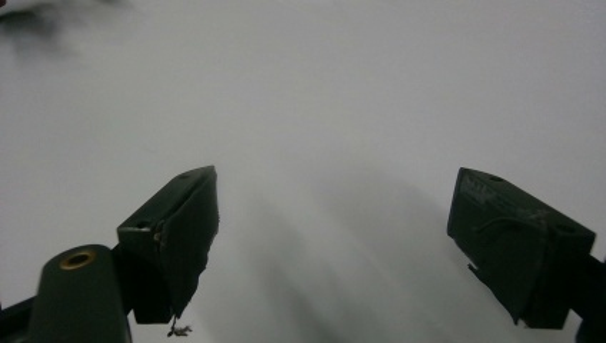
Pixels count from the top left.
larger camera distance the spot at pixel (305, 193) or the spot at pixel (172, 252): the spot at pixel (305, 193)
the spot at pixel (203, 280) depth: 14cm
closest between the spot at pixel (223, 260) and the spot at pixel (73, 206): the spot at pixel (223, 260)
depth to the spot at pixel (428, 157): 17cm
the spot at pixel (90, 192) depth from viewpoint: 18cm
